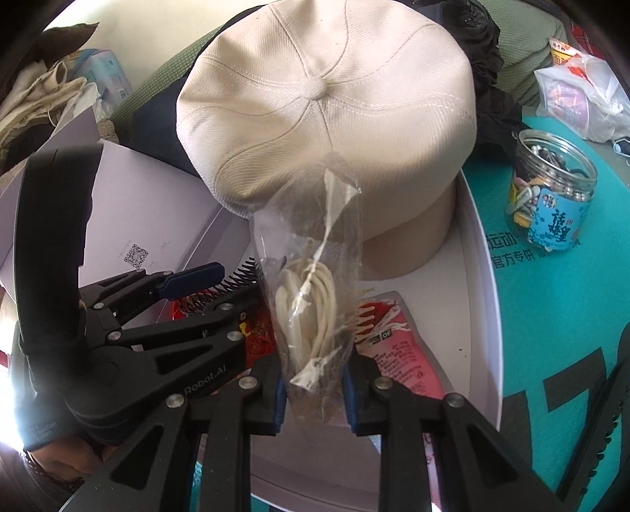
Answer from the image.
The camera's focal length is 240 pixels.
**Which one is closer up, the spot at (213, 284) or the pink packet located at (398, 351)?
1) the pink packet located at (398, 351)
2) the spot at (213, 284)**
1

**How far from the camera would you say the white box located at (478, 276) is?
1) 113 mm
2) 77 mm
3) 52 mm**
1

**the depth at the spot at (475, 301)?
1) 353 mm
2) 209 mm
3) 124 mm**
3

